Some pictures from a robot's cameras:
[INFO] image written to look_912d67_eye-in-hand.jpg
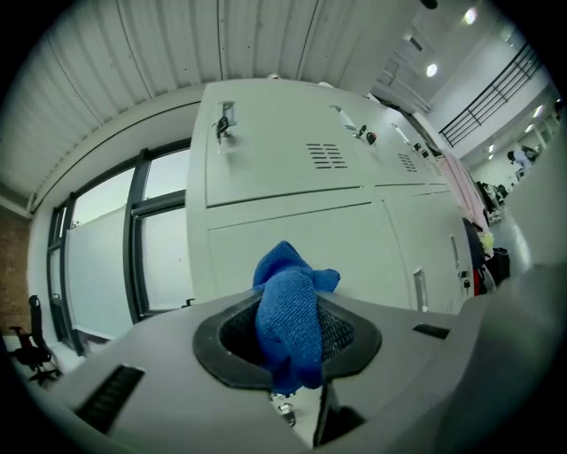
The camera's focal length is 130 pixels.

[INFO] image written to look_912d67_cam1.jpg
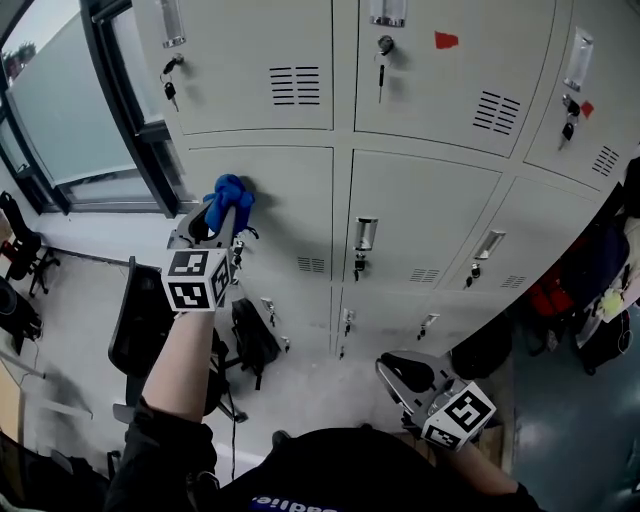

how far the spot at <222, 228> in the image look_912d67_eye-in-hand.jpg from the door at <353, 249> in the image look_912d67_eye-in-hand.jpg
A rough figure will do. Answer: I get 177 mm.
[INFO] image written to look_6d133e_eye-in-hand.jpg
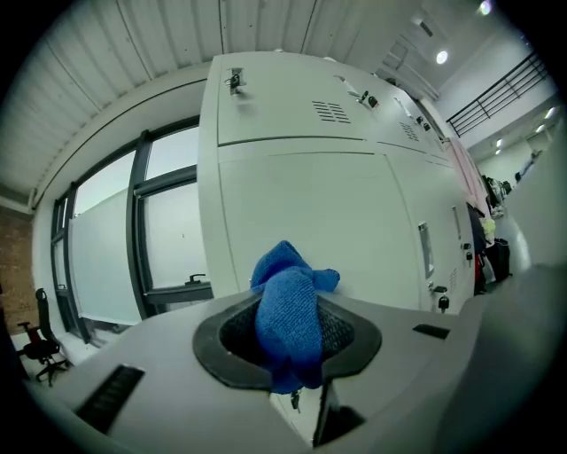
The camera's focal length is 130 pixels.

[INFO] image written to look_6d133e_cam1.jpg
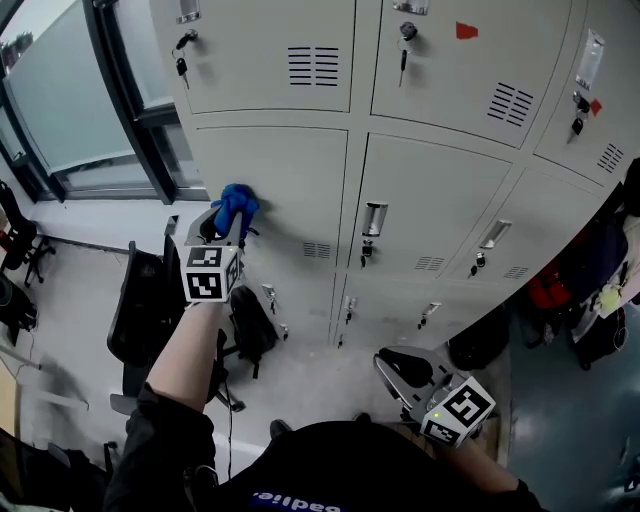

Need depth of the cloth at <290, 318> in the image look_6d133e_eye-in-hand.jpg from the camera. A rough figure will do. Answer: Depth: 73 mm.
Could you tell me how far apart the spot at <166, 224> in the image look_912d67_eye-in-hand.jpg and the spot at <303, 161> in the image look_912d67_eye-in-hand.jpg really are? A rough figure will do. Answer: About 1045 mm apart.
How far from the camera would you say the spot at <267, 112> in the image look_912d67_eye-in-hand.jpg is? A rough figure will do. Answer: 233 mm, roughly.
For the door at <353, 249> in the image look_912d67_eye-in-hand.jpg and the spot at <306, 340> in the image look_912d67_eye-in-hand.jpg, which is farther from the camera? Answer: Probably the door at <353, 249> in the image look_912d67_eye-in-hand.jpg.
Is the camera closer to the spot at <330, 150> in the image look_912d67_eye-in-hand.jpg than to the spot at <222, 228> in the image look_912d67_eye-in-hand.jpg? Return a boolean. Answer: False
